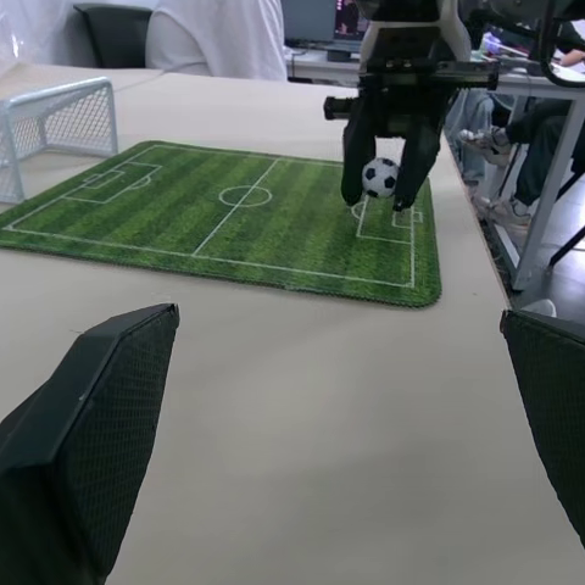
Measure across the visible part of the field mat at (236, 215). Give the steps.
Real size ≈ 24.0 cm
Edge pixels: (49, 189), (436, 243)
Size in the image = sqrt((436 - 49)^2 + (243 - 189)^2) = 391 px
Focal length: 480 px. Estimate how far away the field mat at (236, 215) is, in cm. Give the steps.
Distance = focal length * real size / size in the image = 480 * 24.0 / 391 = 29.5 cm
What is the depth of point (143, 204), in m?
0.288
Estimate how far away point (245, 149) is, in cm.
40.1
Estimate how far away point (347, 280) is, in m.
0.221
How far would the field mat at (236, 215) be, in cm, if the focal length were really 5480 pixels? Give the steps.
Distance = focal length * real size / size in the image = 5480 * 24.0 / 391 = 336.4 cm
